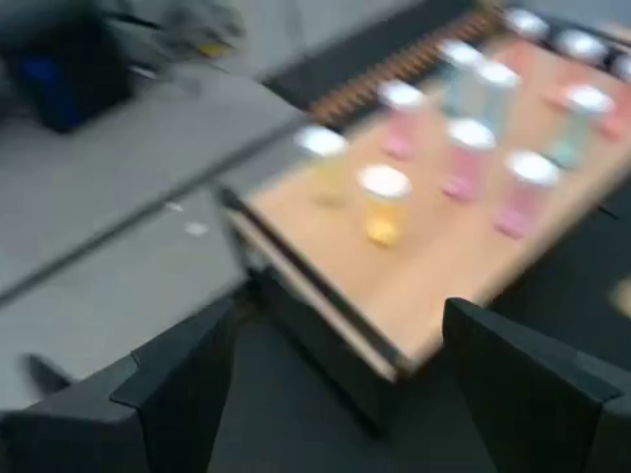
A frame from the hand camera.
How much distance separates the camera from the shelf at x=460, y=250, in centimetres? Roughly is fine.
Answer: That's 33 cm.
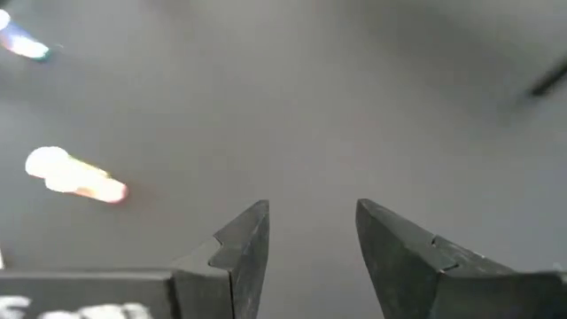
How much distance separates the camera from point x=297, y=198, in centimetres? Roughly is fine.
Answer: That's 26 cm.
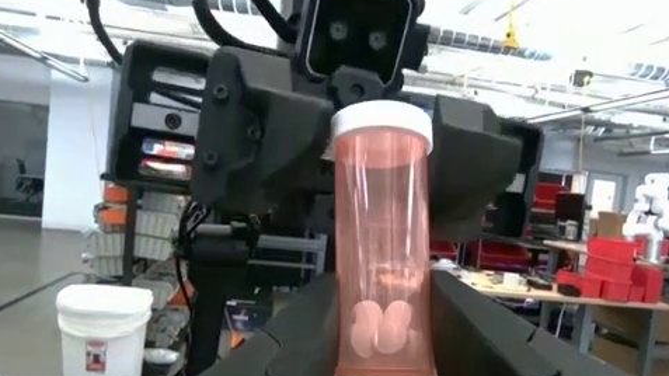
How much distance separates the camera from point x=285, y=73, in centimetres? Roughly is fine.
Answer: That's 17 cm.
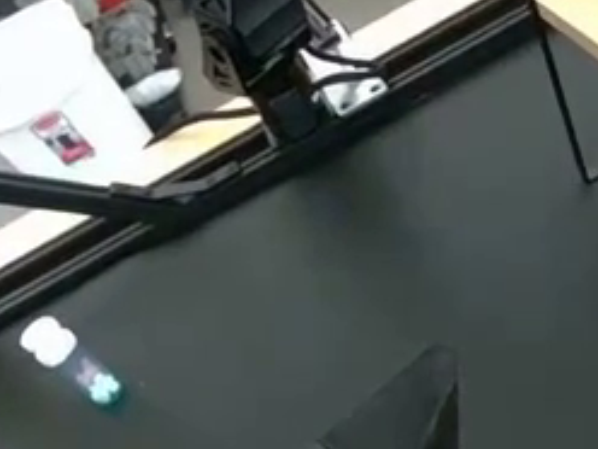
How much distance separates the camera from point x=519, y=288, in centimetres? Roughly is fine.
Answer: That's 48 cm.
